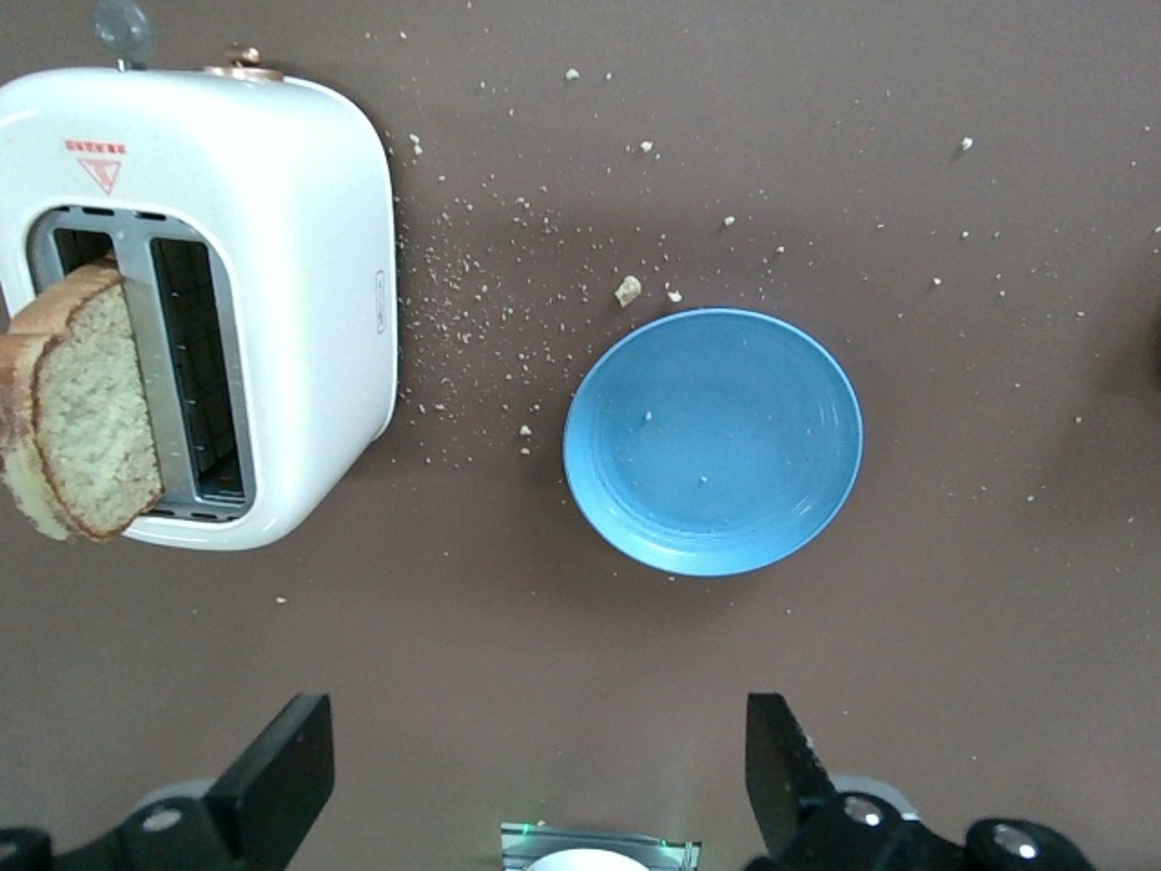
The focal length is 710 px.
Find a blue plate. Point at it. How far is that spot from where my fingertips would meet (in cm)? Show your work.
Where the fingertips would meet: at (542, 709), depth ≈ 16.4 cm
Blue plate: at (713, 443), depth ≈ 48.5 cm
Ahead = object depth − fingertip depth = 48.5 − 16.4 = 32.1 cm
Right of the fingertips ≈ 9.8 cm
Down from the fingertips ≈ -6.2 cm
Total distance = √(ahead² + right² + down²) = √(32.1² + 9.8² + (-6.2)²) = 34.1 cm
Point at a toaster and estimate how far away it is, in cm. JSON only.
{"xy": [273, 271], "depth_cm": 29.9}
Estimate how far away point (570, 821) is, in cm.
67.4
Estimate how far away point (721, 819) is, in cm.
66.1
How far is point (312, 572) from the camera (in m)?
0.560
